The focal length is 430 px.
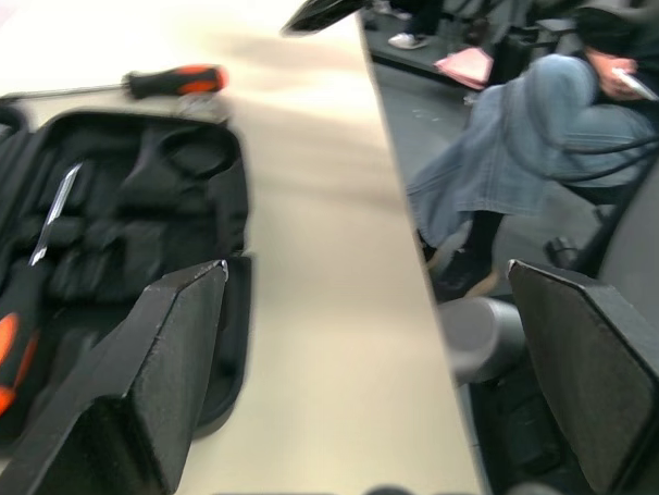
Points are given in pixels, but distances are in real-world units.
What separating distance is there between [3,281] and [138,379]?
21.9 centimetres

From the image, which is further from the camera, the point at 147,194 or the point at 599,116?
the point at 599,116

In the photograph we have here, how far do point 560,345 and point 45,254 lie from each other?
26.1 cm

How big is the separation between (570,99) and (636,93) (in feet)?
0.66

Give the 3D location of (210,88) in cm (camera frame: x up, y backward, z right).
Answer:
(14.7, -39.9, -11.0)

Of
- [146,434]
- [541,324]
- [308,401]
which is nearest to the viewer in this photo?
[146,434]

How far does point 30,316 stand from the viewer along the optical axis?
0.21 m

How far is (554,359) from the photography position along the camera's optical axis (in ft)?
0.27

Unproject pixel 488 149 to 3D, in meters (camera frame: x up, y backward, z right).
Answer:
(0.217, -0.951, 0.352)

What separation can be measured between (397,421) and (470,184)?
84.2 cm

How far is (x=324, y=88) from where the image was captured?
0.47 m

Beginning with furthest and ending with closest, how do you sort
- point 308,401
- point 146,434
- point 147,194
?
point 147,194, point 308,401, point 146,434

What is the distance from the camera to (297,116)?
41.5 cm

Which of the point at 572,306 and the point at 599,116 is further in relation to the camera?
the point at 599,116

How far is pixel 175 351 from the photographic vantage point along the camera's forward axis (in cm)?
7.2

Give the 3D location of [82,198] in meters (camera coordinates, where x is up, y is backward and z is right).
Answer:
(0.031, -0.273, -0.157)

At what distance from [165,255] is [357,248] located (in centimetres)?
13.2

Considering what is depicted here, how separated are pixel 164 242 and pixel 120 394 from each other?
0.732ft

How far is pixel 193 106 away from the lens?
0.38 metres

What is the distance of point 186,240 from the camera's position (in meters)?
0.28

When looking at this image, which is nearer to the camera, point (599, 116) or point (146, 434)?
point (146, 434)

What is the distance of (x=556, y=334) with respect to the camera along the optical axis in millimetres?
82

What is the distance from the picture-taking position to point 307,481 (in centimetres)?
20.5
